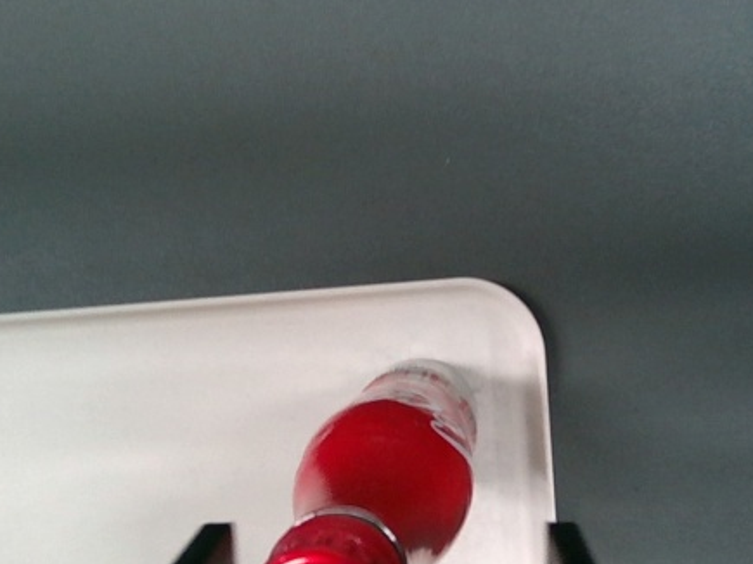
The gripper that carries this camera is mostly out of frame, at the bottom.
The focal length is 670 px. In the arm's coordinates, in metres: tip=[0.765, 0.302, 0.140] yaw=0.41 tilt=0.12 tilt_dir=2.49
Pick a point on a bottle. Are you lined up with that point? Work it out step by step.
Bottle: pixel (383, 490)
Where the gripper would land: (381, 548)
Gap right in the image ~ -0.001 m
Gap up in the image ~ 0.010 m
Image right, in the arm's axes = (cos(yaw), sin(yaw)) = (cos(0.41), sin(0.41)) = (0.917, 0.399)
Image up, in the arm's axes = (-sin(yaw), cos(yaw)) = (-0.399, 0.917)
Move = gap right * image right + gap up * image up = -0.001 * (0.917, 0.399) + 0.010 * (-0.399, 0.917) = (-0.005, 0.009) m
New position = tip + move = (0.765, 0.302) + (-0.005, 0.009) = (0.760, 0.311) m
Length of the move = sqrt((-0.005)**2 + 0.009**2) = 0.010 m
Lined up (within 0.02 m)? 0.010 < 0.02, so yes
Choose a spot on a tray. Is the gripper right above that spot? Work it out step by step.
Tray: pixel (47, 452)
Where the gripper would land: (381, 548)
Gap right in the image ~ -0.175 m
Gap up in the image ~ -0.009 m (measured in the arm's xy plane; from this camera angle, the point appears above the landing spot)
Image right, in the arm's axes = (cos(yaw), sin(yaw)) = (cos(0.41), sin(0.41)) = (0.917, 0.399)
Image up, in the arm's axes = (-sin(yaw), cos(yaw)) = (-0.399, 0.917)
Move = gap right * image right + gap up * image up = -0.175 * (0.917, 0.399) + (-0.009) * (-0.399, 0.917) = (-0.157, -0.078) m
New position = tip + move = (0.765, 0.302) + (-0.157, -0.078) = (0.608, 0.224) m
Length of the move = sqrt((-0.157)**2 + (-0.078)**2) = 0.175 m
Lined up (within 0.02 m)? 0.175 >= 0.02, so no
